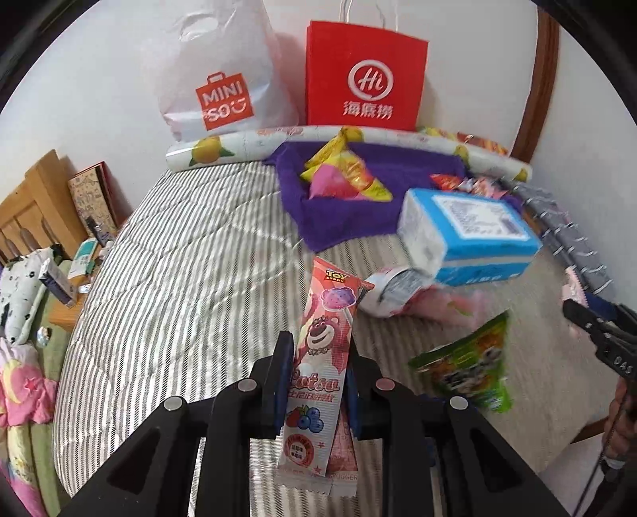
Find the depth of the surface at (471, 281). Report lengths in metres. about 0.211 m
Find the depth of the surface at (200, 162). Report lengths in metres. about 0.359 m
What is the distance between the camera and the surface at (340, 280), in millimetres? about 121 mm
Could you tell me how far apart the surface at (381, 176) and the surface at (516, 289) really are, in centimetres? about 25.8 cm
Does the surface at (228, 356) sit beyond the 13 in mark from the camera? no
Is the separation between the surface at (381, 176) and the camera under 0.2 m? no
